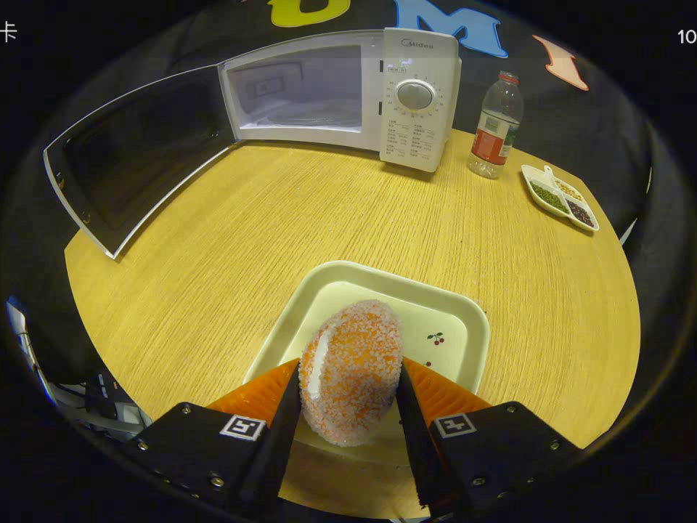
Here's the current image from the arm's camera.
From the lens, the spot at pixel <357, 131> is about 29.5 centimetres away.
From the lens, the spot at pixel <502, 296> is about 17.6 centimetres away.
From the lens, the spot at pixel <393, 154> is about 27.0 centimetres away.
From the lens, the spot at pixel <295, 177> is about 29.5 centimetres away.
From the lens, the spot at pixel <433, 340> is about 15.7 centimetres away.
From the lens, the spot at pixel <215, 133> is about 31.8 centimetres away.
